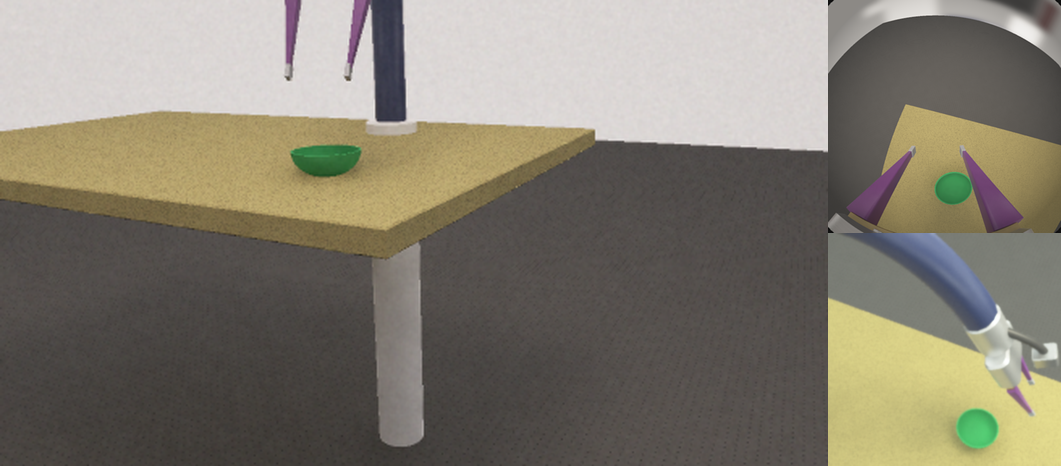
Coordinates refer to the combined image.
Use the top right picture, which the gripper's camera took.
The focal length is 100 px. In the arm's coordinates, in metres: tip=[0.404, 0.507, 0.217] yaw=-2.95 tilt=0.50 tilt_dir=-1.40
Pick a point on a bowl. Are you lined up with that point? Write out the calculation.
Bowl: at (953, 188)
Spot straight below the gripper: (940, 151)
Error right in the picture ≈ 0.030 m
Error up in the picture ≈ -0.101 m
Picture right, in the arm's axes = (cos(yaw), sin(yaw)) = (cos(-2.95), sin(-2.95)) = (-0.982, -0.190)
Picture up, in the arm's axes = (-sin(yaw), cos(yaw)) = (0.190, -0.982)
Move = error right × picture right + error up × picture up = 0.030 × (-0.982, -0.190) + (-0.101) × (0.190, -0.982) = (-0.049, 0.093) m
Target = tip + move = (0.404, 0.507) + (-0.049, 0.093) = (0.355, 0.600) m
Distance to move = √((-0.049)² + 0.093²) = 0.105 m
Lined up (within 0.02 m)? 0.105 ≥ 0.02, so no
